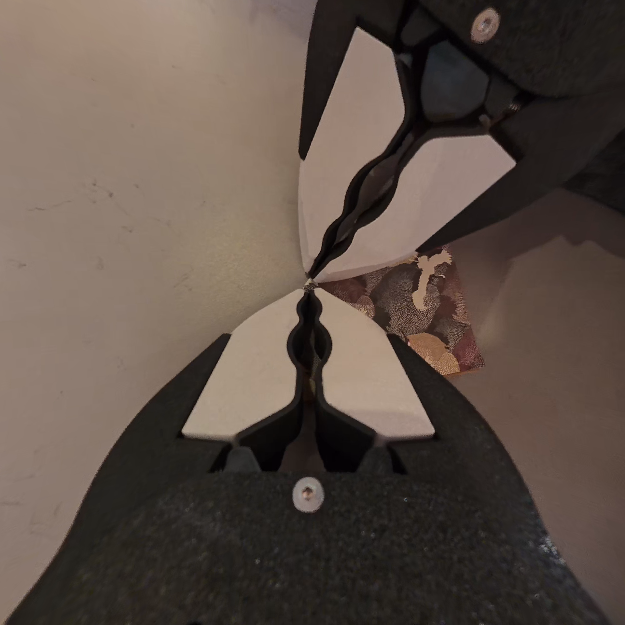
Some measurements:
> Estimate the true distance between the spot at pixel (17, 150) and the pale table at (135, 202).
0.070 meters
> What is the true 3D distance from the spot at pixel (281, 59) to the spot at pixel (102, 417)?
0.235 meters
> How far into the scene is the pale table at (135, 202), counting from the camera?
0.147 meters
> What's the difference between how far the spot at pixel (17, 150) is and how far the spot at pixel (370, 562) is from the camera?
0.104 meters
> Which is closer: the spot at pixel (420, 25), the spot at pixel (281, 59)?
the spot at pixel (420, 25)
